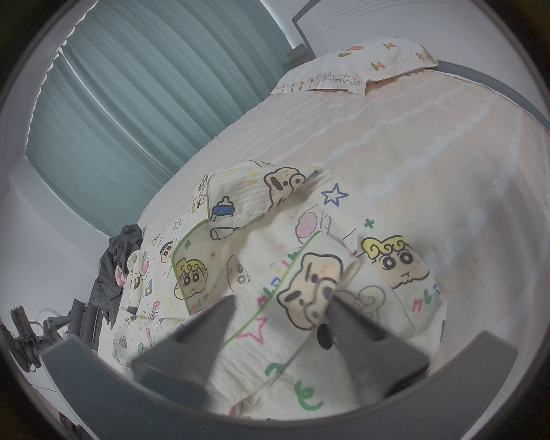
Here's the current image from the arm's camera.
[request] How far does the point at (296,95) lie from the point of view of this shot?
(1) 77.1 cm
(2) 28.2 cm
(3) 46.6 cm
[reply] (3)
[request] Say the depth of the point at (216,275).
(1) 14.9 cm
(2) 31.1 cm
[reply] (1)
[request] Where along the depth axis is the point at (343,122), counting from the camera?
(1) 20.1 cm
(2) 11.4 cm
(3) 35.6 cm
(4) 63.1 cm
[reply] (1)
